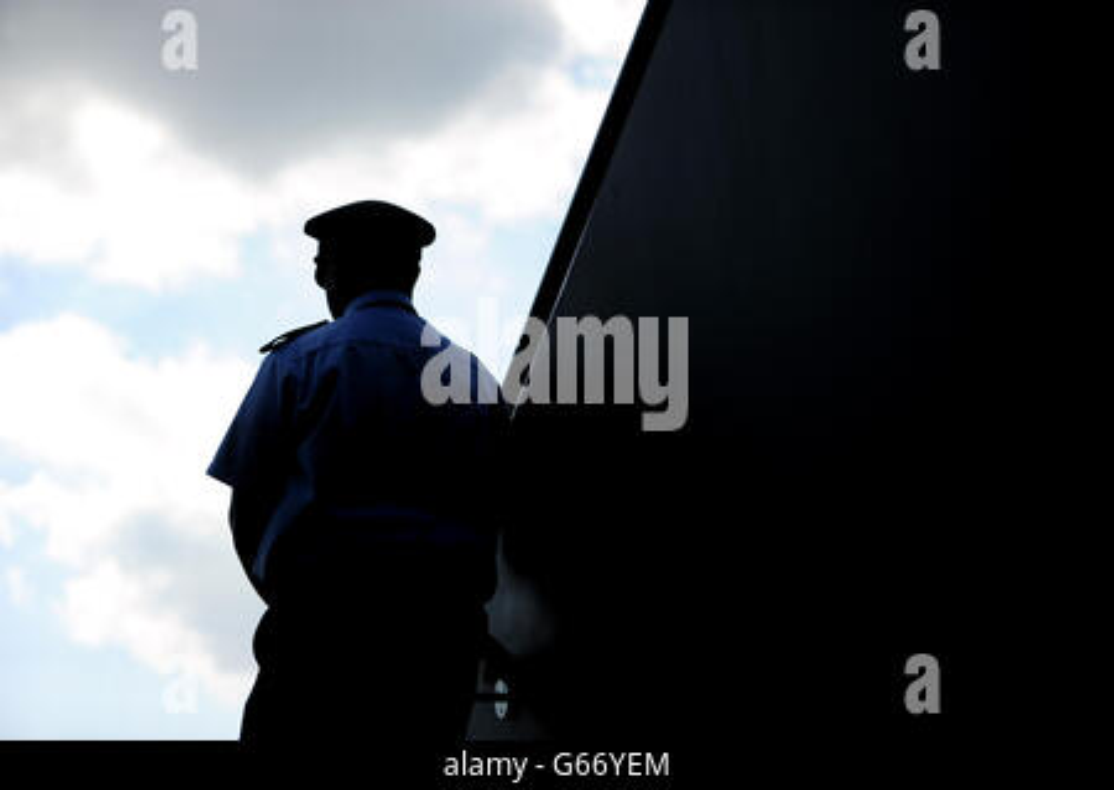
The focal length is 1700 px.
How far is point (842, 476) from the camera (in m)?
2.671
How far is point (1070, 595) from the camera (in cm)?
216.9
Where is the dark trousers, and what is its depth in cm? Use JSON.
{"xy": [365, 677], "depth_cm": 307.1}
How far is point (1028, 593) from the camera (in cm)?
223.7
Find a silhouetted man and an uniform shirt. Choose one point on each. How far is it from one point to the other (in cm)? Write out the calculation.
Silhouetted man: at (362, 508), depth ≈ 314.7 cm
Uniform shirt: at (360, 447), depth ≈ 319.1 cm
Gap across the image ≈ 11.3 cm
Depth gap = 319.1 − 314.7 = 4.4 cm
Straight-line distance = √(gap across the image² + depth gap²) = √(11.3² + 4.4²) = 12.1 cm
